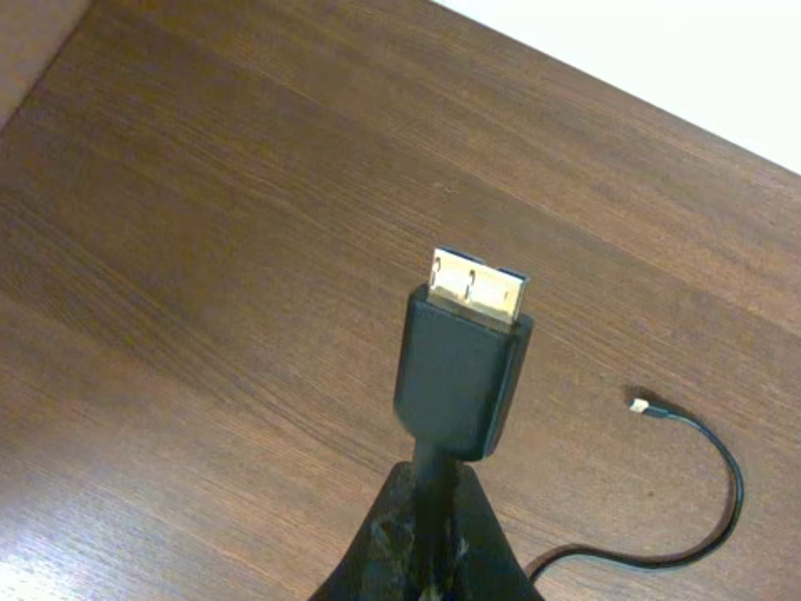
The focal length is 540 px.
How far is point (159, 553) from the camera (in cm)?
42.6
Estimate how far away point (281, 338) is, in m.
0.463
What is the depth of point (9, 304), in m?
0.457
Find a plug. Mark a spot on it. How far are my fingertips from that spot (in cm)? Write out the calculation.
Where the fingertips would meet: at (438, 493), depth ≈ 9.5 cm
Plug: at (466, 336), depth ≈ 7.9 cm
Ahead = object depth - fingertip depth = 7.9 - 9.5 = -1.6 cm
Right of the fingertips ≈ 0.4 cm
Down from the fingertips ≈ -2.9 cm
Straight-line distance = √(ahead² + right² + down²) = √((-1.6)² + 0.4² + (-2.9)²) = 3.3 cm
